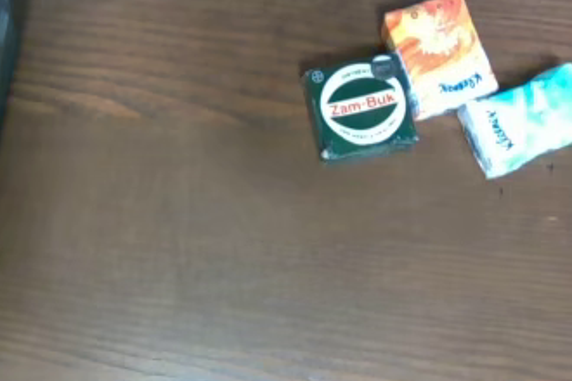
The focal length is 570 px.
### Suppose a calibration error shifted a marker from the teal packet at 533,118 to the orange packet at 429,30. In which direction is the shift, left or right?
left

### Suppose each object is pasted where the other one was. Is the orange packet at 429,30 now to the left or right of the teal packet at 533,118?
right

